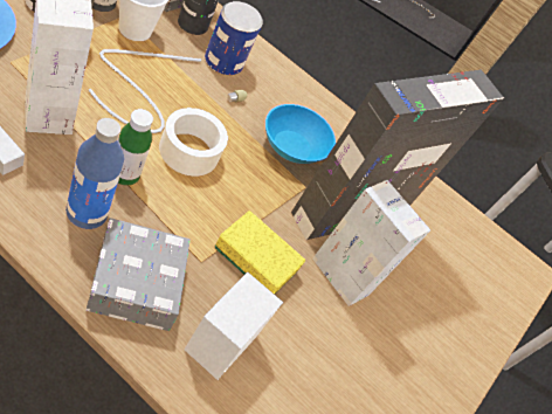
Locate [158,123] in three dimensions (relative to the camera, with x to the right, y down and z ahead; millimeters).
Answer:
(-192, -137, 1158)

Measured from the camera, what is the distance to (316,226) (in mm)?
1098

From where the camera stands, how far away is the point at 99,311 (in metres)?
0.919

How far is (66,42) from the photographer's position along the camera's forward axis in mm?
930

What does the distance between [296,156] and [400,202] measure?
0.280 m

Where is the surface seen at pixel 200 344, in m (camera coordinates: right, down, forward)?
(-0.096, 0.176, 0.908)

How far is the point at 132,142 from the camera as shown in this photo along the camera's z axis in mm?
990

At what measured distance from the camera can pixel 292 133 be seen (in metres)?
1.248

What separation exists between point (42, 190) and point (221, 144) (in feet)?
0.931

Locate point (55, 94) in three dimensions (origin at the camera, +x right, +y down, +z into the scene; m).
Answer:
(-0.316, -0.163, 1.002)

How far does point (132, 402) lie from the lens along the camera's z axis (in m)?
1.658

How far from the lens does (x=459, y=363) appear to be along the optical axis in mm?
1094

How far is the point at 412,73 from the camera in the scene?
282.0cm

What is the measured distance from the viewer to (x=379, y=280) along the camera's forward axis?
1.054 meters
